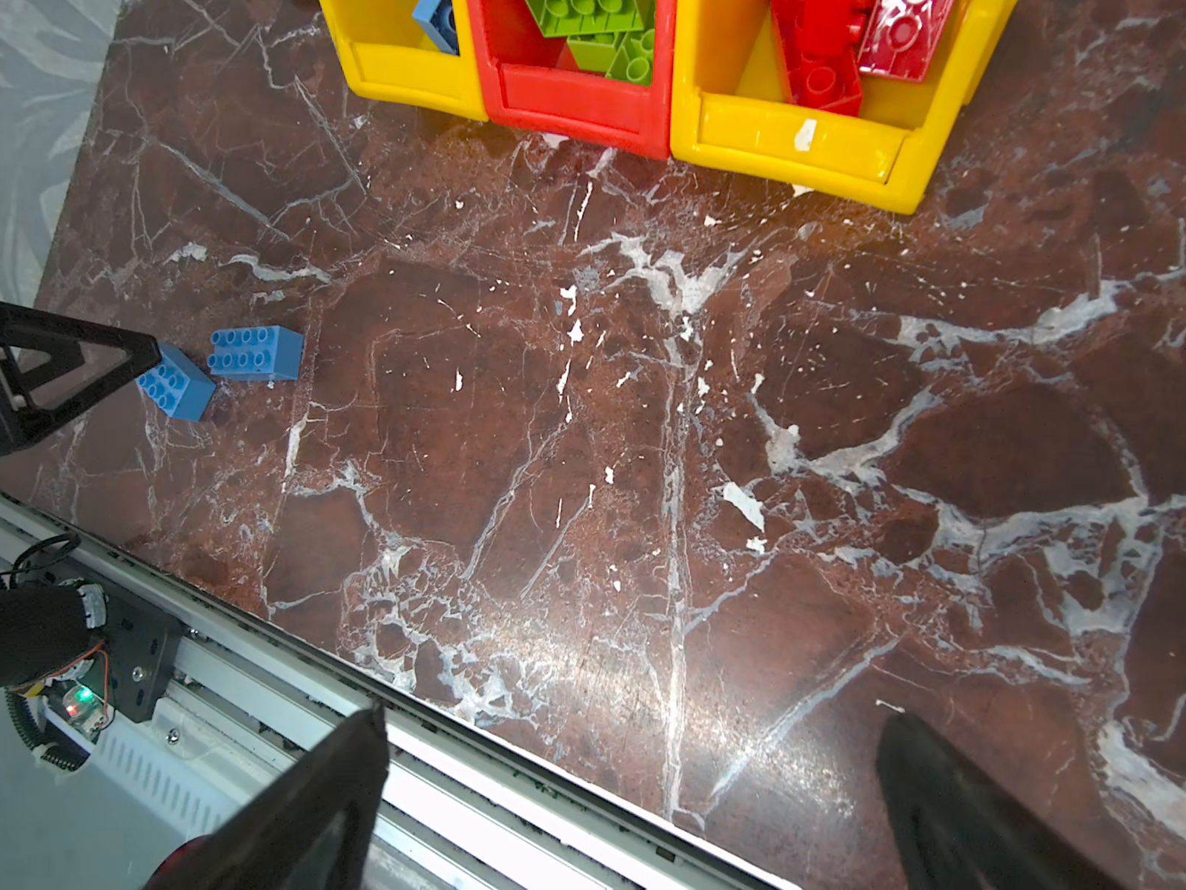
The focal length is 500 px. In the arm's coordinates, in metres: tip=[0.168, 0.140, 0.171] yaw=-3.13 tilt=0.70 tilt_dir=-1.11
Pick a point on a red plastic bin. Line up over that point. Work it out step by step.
Red plastic bin: pixel (537, 94)
Going straight down, the gripper lands at: (735, 609)
Gap right in the picture ≈ -0.091 m
Gap up in the picture ≈ 0.258 m
Picture right, in the arm's axes = (cos(yaw), sin(yaw)) = (cos(-3.13), sin(-3.13)) = (-1.000, -0.012)
Picture up, in the arm's axes = (-sin(yaw), cos(yaw)) = (0.012, -1.000)
Move = gap right × picture right + gap up × picture up = -0.091 × (-1.000, -0.012) + 0.258 × (0.012, -1.000) = (0.094, -0.257) m
New position = tip + move = (0.168, 0.140) + (0.094, -0.257) = (0.262, -0.117) m
Length of the move = √(0.094² + (-0.257)²) = 0.274 m
Lined up before the move (within 0.02 m)? 0.274 ≥ 0.02, so no
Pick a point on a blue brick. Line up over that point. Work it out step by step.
Blue brick: pixel (256, 354)
Going straight down, the gripper lands at: (735, 609)
Gap right in the picture ≈ -0.316 m
Gap up in the picture ≈ 0.151 m
Picture right, in the arm's axes = (cos(yaw), sin(yaw)) = (cos(-3.13), sin(-3.13)) = (-1.000, -0.012)
Picture up, in the arm's axes = (-sin(yaw), cos(yaw)) = (0.012, -1.000)
Move = gap right × picture right + gap up × picture up = -0.316 × (-1.000, -0.012) + 0.151 × (0.012, -1.000) = (0.318, -0.147) m
New position = tip + move = (0.168, 0.140) + (0.318, -0.147) = (0.486, -0.007) m
Length of the move = √(0.318² + (-0.147)²) = 0.350 m
Lined up before the move (within 0.02 m)? 0.350 ≥ 0.02, so no
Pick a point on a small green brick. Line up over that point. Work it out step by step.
Small green brick: pixel (631, 66)
Going straight down, the gripper lands at: (735, 609)
Gap right in the picture ≈ -0.042 m
Gap up in the picture ≈ 0.275 m
Picture right, in the arm's axes = (cos(yaw), sin(yaw)) = (cos(-3.13), sin(-3.13)) = (-1.000, -0.012)
Picture up, in the arm's axes = (-sin(yaw), cos(yaw)) = (0.012, -1.000)
Move = gap right × picture right + gap up × picture up = -0.042 × (-1.000, -0.012) + 0.275 × (0.012, -1.000) = (0.045, -0.274) m
New position = tip + move = (0.168, 0.140) + (0.045, -0.274) = (0.213, -0.134) m
Length of the move = √(0.045² + (-0.274)²) = 0.278 m
Lined up before the move (within 0.02 m)? 0.278 ≥ 0.02, so no
